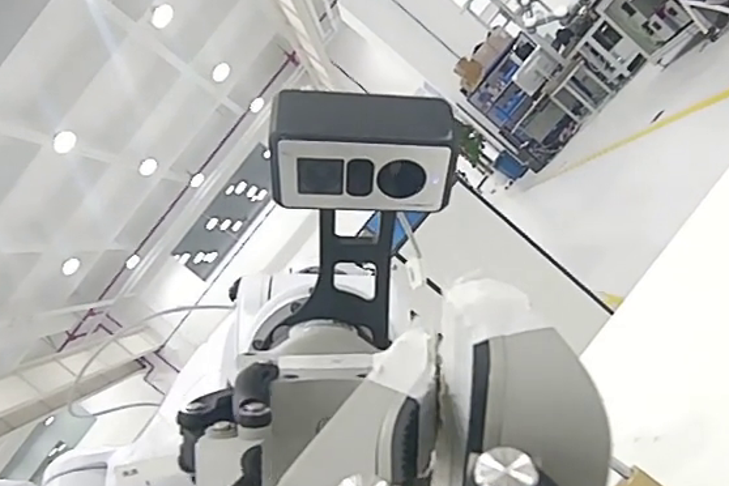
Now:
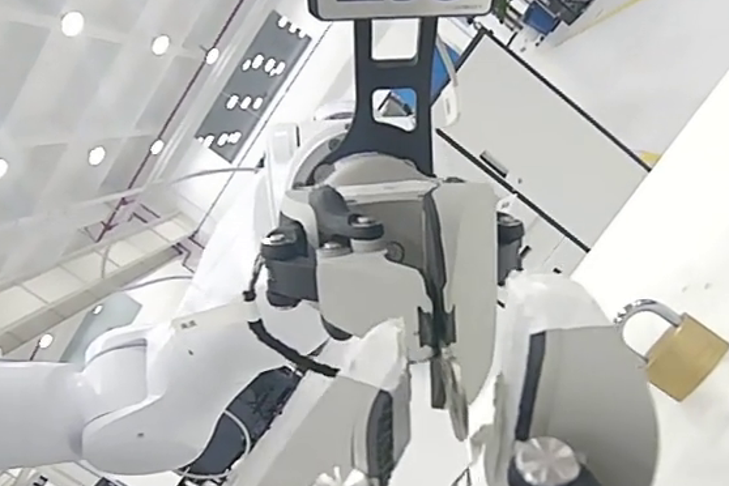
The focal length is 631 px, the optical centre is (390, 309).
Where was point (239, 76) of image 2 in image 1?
[221, 200]
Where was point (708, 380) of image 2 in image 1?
out of view
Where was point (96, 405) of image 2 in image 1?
out of view
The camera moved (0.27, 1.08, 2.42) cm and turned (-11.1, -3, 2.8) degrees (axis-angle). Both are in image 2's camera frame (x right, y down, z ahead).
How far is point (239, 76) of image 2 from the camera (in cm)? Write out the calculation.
Match in image 1: (221, 200)
Lens distortion: small
Corrected for the turn = (221, 200) rotated by (11.1, 3, -2.8) degrees = (240, 79)
Parallax in y = 79 - 76 = 3 px, too small to triangulate
Depth ~ 671.3 cm
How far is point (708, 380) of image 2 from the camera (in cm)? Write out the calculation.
Match in image 1: out of view, so can't triangulate
Depth ~ 33.9 cm
